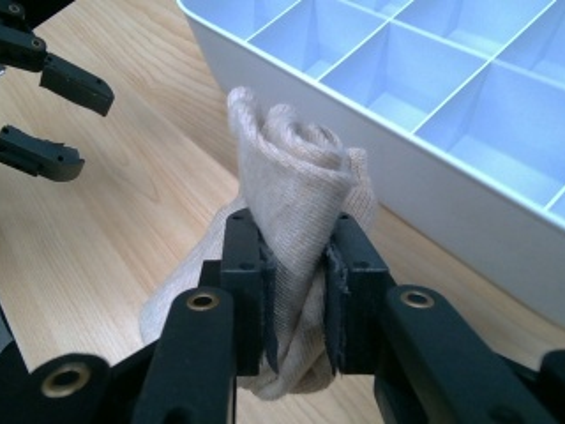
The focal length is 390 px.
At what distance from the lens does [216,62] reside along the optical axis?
0.833 ft

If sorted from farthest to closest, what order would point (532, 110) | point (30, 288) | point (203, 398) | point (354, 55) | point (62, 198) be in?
point (62, 198) → point (30, 288) → point (354, 55) → point (532, 110) → point (203, 398)

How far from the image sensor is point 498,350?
18.5 cm

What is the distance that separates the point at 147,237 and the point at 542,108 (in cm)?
23.3

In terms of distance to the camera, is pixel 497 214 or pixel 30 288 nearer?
pixel 497 214

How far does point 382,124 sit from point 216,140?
15.3 cm

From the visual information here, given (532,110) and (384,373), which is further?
(532,110)

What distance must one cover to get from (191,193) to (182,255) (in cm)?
4.6

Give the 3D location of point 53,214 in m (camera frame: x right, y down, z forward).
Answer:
(-0.172, 0.002, 0.276)

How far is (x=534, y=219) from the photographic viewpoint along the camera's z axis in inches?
5.28

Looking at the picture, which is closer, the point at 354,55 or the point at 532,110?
the point at 532,110

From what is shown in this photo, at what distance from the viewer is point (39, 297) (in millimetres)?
243

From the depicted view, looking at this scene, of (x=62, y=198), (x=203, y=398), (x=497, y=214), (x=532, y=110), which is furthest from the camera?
(x=62, y=198)

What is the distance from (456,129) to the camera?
0.222 metres

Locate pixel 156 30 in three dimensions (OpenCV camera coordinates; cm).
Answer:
(-12.5, -17.9, 37.0)

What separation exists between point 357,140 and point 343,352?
0.421 feet

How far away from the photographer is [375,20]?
0.232 m

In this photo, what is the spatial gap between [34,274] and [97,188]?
0.075 meters

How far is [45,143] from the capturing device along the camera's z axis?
18.4 cm

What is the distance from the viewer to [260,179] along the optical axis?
0.087m

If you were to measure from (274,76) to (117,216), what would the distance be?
0.149 metres

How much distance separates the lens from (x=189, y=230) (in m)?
0.247

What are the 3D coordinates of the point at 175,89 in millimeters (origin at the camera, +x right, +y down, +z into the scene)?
(-91, -104, 320)
